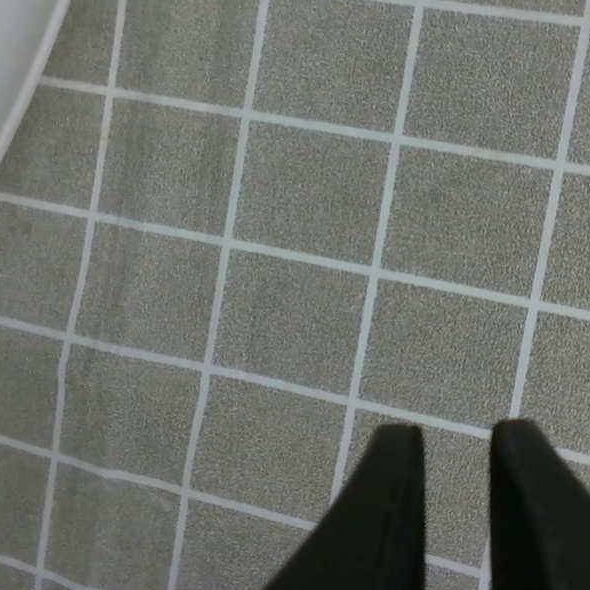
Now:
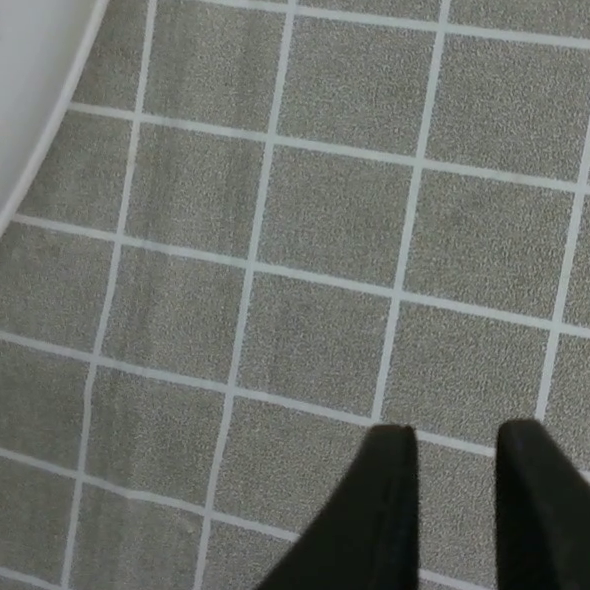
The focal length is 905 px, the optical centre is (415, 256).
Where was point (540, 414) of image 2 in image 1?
[518, 392]
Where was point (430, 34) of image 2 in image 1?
[408, 9]
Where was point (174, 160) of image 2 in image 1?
[148, 136]
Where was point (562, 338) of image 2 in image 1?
[540, 316]
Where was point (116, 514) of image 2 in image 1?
[92, 494]
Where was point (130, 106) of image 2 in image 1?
[103, 80]
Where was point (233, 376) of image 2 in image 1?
[209, 354]
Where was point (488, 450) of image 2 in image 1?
[467, 429]
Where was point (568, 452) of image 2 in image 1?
[546, 430]
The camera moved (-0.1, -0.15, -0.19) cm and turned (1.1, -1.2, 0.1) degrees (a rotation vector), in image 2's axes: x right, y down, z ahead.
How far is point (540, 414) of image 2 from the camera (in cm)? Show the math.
In image 1: (518, 392)
Lens distortion: small
Corrected for the turn = (518, 392) rotated by (-1.1, 1.2, -0.1) degrees = (538, 410)
Shift in y = 410 - 414 = -4 px, too small to triangulate
Estimated depth ≈ 26.2 cm
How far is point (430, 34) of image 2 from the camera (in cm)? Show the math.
In image 1: (408, 9)
Lens distortion: small
Corrected for the turn = (408, 9) rotated by (-1.1, 1.2, -0.1) degrees = (427, 28)
Shift in y = 28 - 34 = -6 px, too small to triangulate
Estimated depth ≈ 26.9 cm
